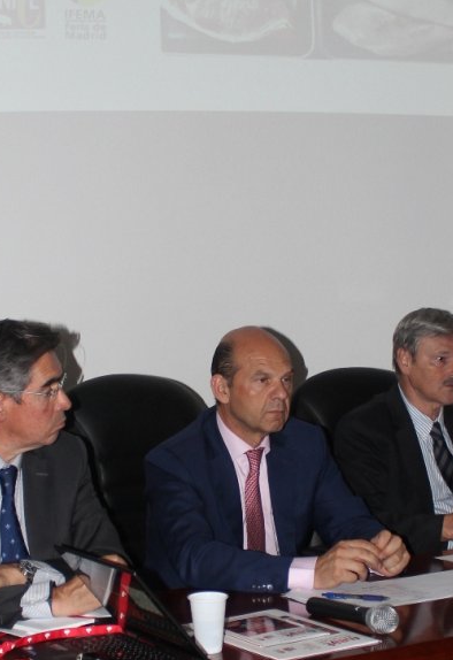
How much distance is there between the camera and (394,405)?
11.6 ft

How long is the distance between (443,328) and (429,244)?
120 centimetres

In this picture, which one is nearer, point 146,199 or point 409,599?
point 409,599

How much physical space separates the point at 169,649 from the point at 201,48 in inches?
100

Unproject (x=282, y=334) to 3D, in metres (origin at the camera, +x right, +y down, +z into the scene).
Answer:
(0.19, 0.01, 4.44)

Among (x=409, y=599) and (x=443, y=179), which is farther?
(x=443, y=179)

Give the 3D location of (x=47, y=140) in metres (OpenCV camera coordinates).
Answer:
(-0.55, -0.59, 4.09)

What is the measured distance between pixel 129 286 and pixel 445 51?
4.77ft

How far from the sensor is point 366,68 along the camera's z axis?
14.7ft

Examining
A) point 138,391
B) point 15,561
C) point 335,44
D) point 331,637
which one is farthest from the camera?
point 335,44

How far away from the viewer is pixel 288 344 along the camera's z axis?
14.6ft

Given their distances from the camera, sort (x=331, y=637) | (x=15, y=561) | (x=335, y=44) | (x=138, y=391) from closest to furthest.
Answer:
(x=331, y=637), (x=15, y=561), (x=138, y=391), (x=335, y=44)

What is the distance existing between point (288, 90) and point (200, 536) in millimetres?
2046

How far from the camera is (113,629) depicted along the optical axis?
2299 millimetres

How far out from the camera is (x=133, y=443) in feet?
11.6

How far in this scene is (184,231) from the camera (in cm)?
427

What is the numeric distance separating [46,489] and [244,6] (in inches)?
83.4

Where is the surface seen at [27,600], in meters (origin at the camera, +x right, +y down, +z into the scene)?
(-0.36, 0.49, 2.41)

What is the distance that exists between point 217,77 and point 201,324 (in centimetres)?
81

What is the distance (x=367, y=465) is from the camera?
136 inches

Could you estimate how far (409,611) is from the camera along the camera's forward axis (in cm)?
242

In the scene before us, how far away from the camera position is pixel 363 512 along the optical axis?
307 centimetres

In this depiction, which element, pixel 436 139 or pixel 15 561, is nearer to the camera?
pixel 15 561
